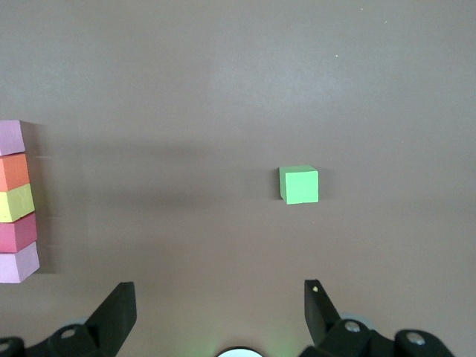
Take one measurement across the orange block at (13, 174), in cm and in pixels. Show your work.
Physical size ≈ 5.9 cm
Opposite edges: (10, 155), (15, 187)
Apparent size = sqrt((15 - 10)^2 + (187 - 155)^2) = 32 px
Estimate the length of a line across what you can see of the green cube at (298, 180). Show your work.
Physical size ≈ 6.9 cm
Opposite edges: (298, 166), (300, 202)
Apparent size = sqrt((300 - 298)^2 + (202 - 166)^2) = 36 px
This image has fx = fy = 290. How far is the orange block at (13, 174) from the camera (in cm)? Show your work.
Depth = focal length * physical size / apparent size = 290 * 5.9 / 32 = 53.5 cm
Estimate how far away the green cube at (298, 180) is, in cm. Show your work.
Depth = focal length * physical size / apparent size = 290 * 6.9 / 36 = 55.6 cm
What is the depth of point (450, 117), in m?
0.56
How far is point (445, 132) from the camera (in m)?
0.56
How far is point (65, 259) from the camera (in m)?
0.61
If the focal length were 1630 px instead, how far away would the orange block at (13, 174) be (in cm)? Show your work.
Depth = focal length * physical size / apparent size = 1630 * 5.9 / 32 = 300.5 cm
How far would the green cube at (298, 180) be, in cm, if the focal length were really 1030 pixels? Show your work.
Depth = focal length * physical size / apparent size = 1030 * 6.9 / 36 = 197.4 cm
